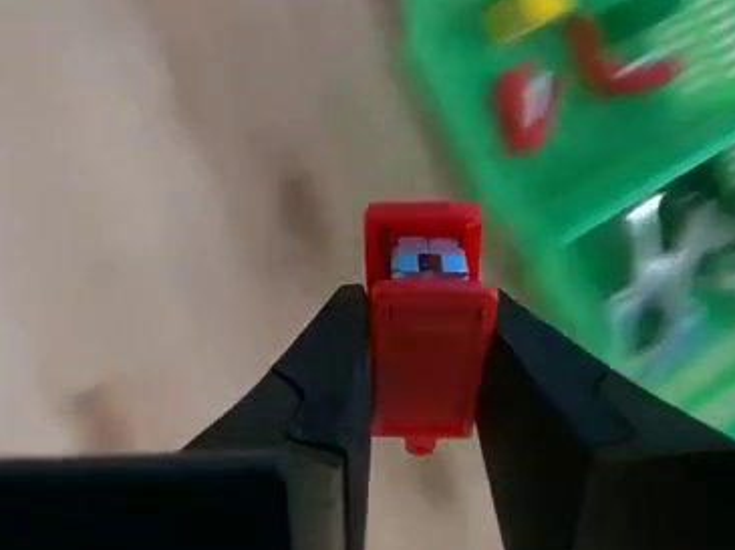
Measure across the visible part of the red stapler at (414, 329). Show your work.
Real size: about 1.6 cm
Edge pixels: (371, 329), (494, 329)
Apparent size = 494 - 371 = 123 px
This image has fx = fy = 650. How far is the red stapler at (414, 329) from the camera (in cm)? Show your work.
Depth = focal length * real size / apparent size = 650 * 1.6 / 123 = 8.5 cm
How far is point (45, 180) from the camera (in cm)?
24.9
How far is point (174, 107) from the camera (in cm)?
26.4
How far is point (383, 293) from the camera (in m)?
0.085
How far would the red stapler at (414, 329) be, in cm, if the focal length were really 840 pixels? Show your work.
Depth = focal length * real size / apparent size = 840 * 1.6 / 123 = 10.9 cm
